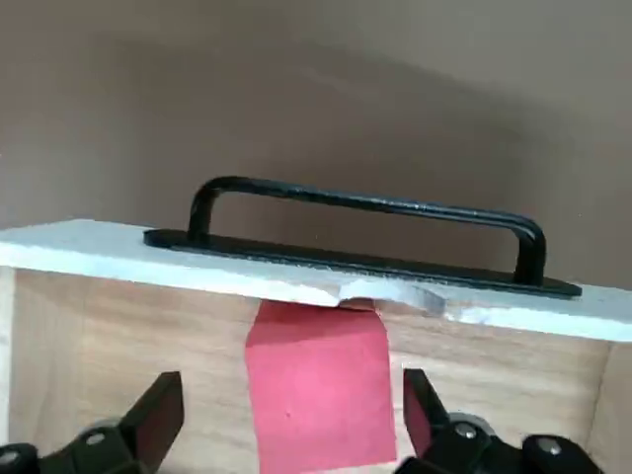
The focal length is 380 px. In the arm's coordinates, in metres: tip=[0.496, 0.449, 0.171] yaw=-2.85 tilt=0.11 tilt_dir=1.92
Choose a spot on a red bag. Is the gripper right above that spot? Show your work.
Red bag: at (318, 384)
Where the gripper would land: (296, 371)
Offset right in the image: about 0.010 m
Offset up in the image: about -0.006 m
Image right, in the arm's axes = (cos(yaw), sin(yaw)) = (cos(-2.85), sin(-2.85)) = (-0.958, -0.287)
Image up, in the arm's axes = (-sin(yaw), cos(yaw)) = (0.287, -0.958)
Move = offset right * image right + offset up * image up = 0.010 * (-0.958, -0.287) + (-0.006) * (0.287, -0.958) = (-0.011, 0.003) m
New position = tip + move = (0.496, 0.449) + (-0.011, 0.003) = (0.485, 0.452) m
Length of the move = sqrt((-0.011)^2 + 0.003^2) = 0.011 m
Lined up (within 0.02 m)? 0.011 < 0.02, so yes
